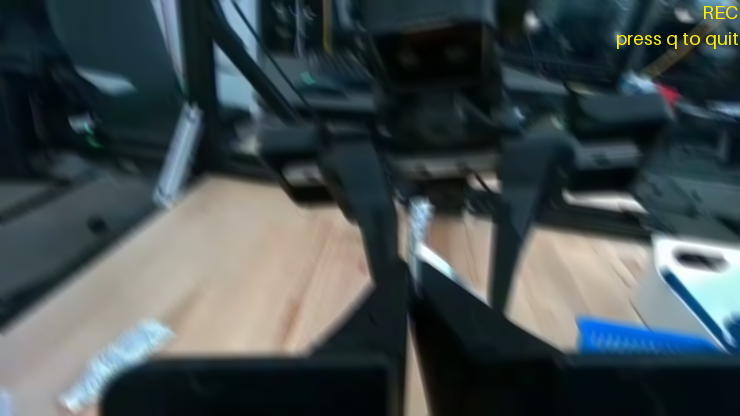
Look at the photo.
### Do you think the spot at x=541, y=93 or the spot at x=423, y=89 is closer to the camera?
spot at x=423, y=89

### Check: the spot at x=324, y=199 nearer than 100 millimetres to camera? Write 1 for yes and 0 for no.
0

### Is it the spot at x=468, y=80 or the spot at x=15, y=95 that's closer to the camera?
spot at x=468, y=80

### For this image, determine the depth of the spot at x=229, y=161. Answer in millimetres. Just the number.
603

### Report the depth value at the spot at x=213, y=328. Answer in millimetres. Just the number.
335

